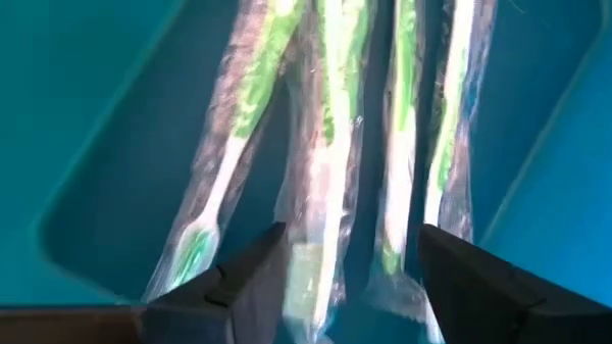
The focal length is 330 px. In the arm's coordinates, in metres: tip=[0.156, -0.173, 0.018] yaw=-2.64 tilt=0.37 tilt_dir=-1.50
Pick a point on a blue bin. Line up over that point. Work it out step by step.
Blue bin: pixel (109, 61)
Where the gripper would land: (344, 230)
Gap right in the picture ≈ -0.088 m
Gap up in the picture ≈ 0.063 m
Picture right, in the arm's axes = (cos(yaw), sin(yaw)) = (cos(-2.64), sin(-2.64)) = (-0.877, -0.481)
Picture up, in the arm's axes = (-sin(yaw), cos(yaw)) = (0.481, -0.877)
Move = gap right · picture right + gap up · picture up = -0.088 · (-0.877, -0.481) + 0.063 · (0.481, -0.877) = (0.107, -0.013) m
Target = tip + move = (0.156, -0.173) + (0.107, -0.013) = (0.263, -0.186) m
Distance to move = √(0.107² + (-0.013)²) = 0.108 m
Lined up to begin with (within 0.02 m)? 0.108 ≥ 0.02, so no
